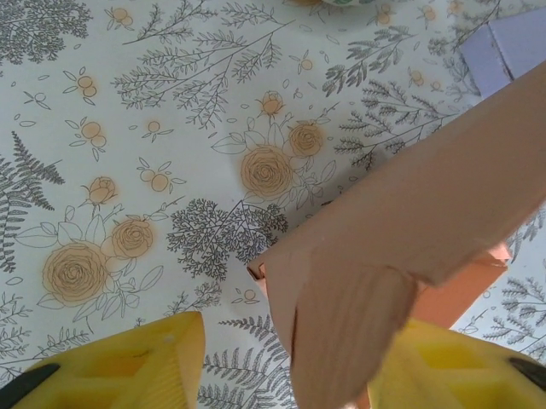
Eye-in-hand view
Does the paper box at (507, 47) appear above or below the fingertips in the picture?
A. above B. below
A
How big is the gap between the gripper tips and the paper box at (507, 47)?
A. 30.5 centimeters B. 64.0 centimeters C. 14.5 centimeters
A
